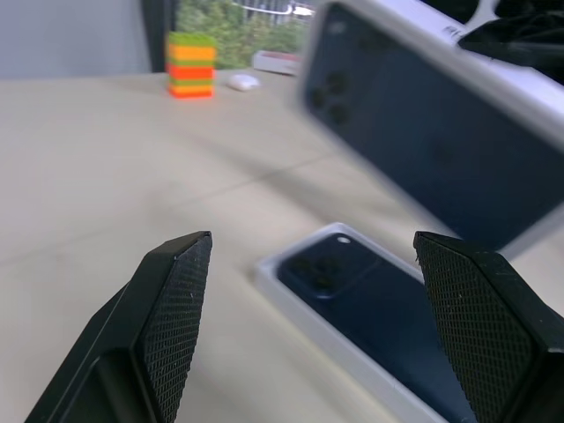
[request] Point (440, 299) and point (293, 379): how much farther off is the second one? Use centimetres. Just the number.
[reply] 8.6
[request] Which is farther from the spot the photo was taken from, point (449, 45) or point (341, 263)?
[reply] point (341, 263)
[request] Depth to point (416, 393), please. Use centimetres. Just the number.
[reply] 16.3
